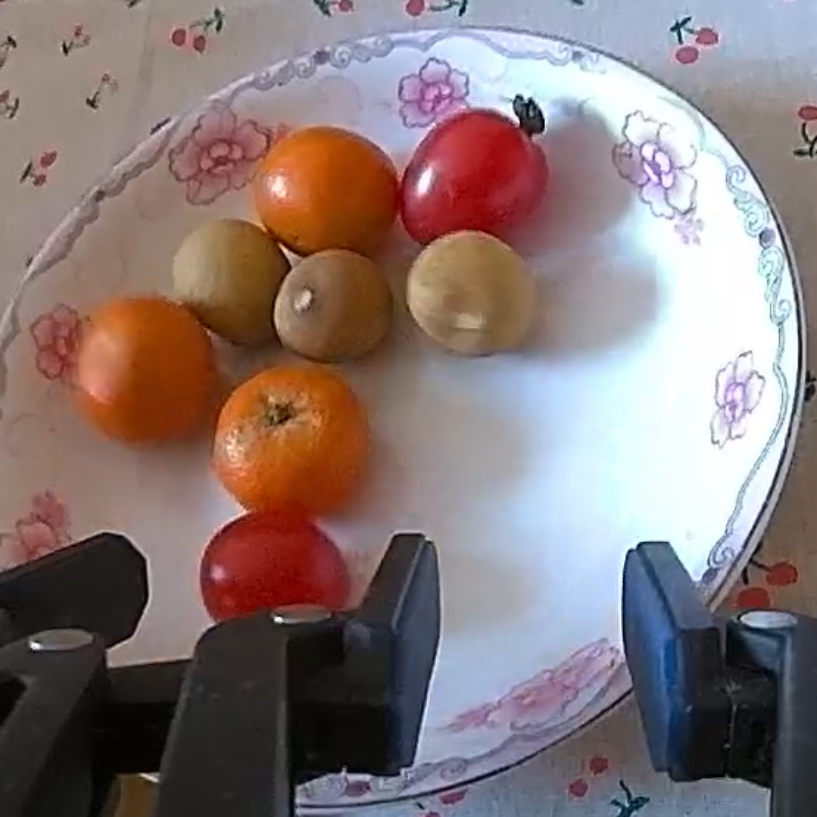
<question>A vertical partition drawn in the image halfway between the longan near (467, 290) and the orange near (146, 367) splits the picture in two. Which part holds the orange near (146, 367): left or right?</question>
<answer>left</answer>
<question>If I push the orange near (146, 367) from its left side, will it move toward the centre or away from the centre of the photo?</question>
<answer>toward the centre</answer>
